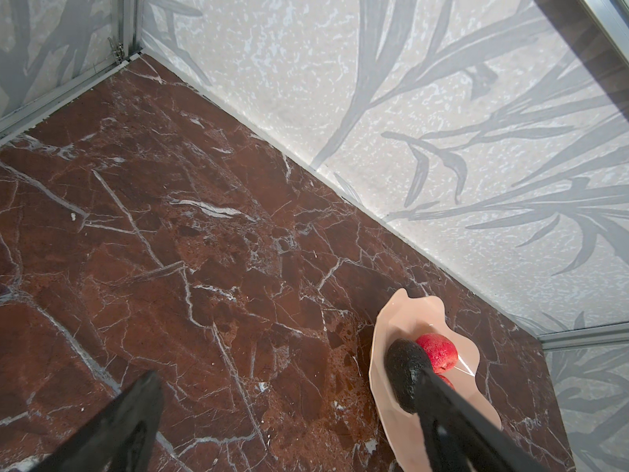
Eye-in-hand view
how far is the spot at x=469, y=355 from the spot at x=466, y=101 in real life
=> about 383 mm
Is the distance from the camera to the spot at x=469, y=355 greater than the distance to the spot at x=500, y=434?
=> yep
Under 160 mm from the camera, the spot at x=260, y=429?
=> nope
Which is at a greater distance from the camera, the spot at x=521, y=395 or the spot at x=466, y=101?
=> the spot at x=521, y=395
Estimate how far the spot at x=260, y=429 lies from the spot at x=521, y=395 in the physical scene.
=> about 617 mm
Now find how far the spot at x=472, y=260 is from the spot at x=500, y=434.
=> about 682 mm
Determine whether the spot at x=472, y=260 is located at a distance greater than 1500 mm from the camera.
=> nope
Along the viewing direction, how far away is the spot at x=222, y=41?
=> about 418 mm
